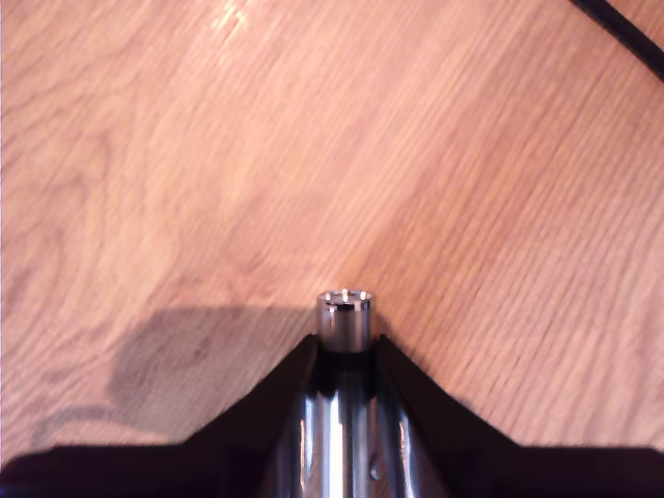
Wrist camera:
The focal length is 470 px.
### Could you check if the point at (376, 76) is closer to the camera than 32 centimetres? (yes/no)
Yes

### Tell me the distance from the camera to the point at (249, 347).
14.0 centimetres

### I'm wondering how far the point at (56, 120) is from the point at (37, 465).
9.8 centimetres

### Is the point at (56, 120) or the point at (582, 229) the nearer one?
The point at (56, 120)

### How far away from the viewer does the point at (534, 221) sit?
14.7 centimetres

### Which would the camera see as farther away: the point at (415, 387) or the point at (37, 465)?
The point at (415, 387)

### Checking: how far is the point at (249, 347) from the point at (415, 387)?
5.9 centimetres

